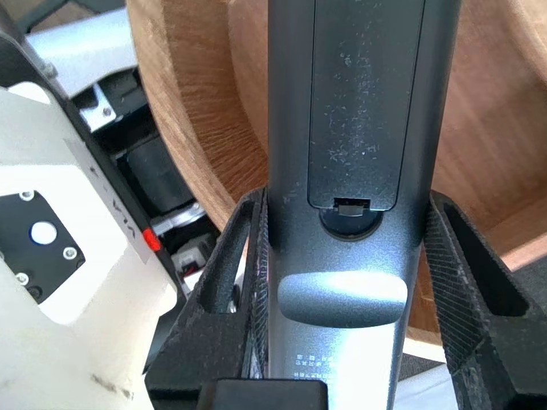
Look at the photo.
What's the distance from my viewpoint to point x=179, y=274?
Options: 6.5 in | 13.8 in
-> 13.8 in
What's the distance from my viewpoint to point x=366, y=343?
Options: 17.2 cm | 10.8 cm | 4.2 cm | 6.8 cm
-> 10.8 cm
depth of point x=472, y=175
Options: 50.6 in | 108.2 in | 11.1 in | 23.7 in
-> 11.1 in
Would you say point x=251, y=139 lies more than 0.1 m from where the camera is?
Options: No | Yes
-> Yes
